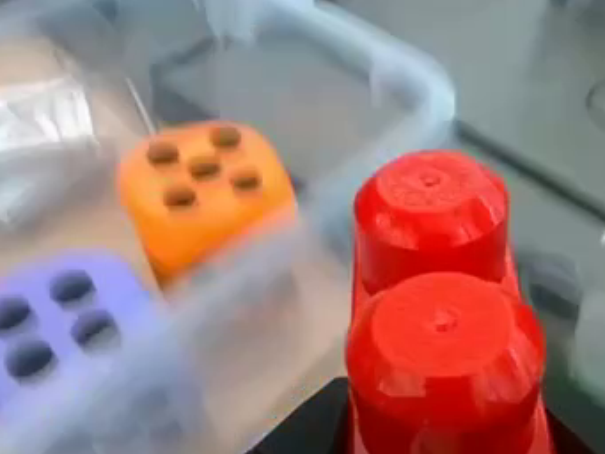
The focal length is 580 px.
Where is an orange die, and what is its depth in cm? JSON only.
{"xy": [203, 181], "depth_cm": 28.9}
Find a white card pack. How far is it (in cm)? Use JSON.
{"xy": [11, 130], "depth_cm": 36.1}
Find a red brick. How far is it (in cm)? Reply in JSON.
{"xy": [442, 362], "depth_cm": 7.3}
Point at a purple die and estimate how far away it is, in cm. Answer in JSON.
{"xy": [48, 325], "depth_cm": 23.5}
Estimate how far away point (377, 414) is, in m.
0.075
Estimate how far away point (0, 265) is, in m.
0.354
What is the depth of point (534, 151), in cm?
179.0
